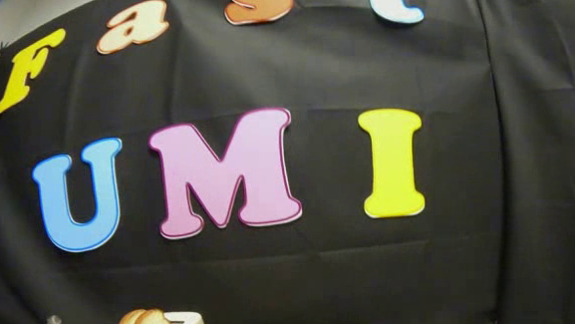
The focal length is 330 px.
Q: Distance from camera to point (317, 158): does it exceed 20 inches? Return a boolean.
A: true
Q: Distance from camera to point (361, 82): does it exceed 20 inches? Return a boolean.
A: true
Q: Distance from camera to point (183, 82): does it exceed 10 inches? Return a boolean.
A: true
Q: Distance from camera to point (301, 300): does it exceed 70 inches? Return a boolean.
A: false
